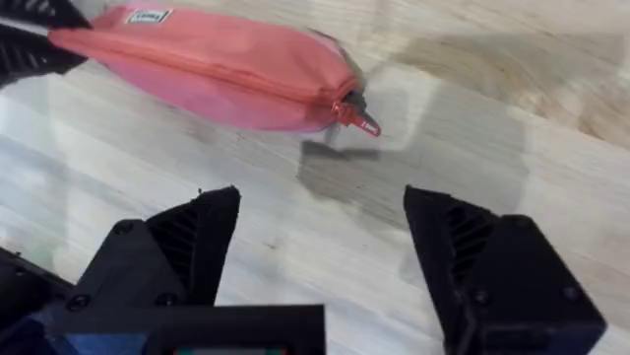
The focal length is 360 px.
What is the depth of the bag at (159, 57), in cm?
25.8
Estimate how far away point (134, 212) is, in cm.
40.0
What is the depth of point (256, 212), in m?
0.365
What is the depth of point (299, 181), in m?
0.347
